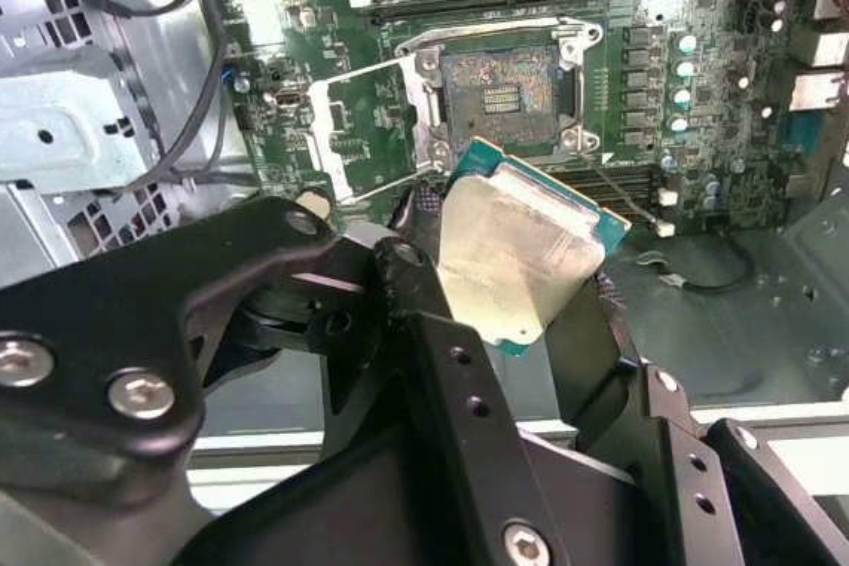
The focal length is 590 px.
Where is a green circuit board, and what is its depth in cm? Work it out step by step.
Position in the image: (666, 21)
Edge pixels: (229, 86), (775, 86)
Span in pixels = 775 - 229 = 546 px
Real span ≈ 28.2 cm
Distance from the camera = focal length × real span / span in pixels = 590 × 28.2 / 546 = 30.5 cm
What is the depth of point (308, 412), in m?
0.255
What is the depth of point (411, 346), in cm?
8.7
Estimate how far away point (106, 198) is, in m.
0.301
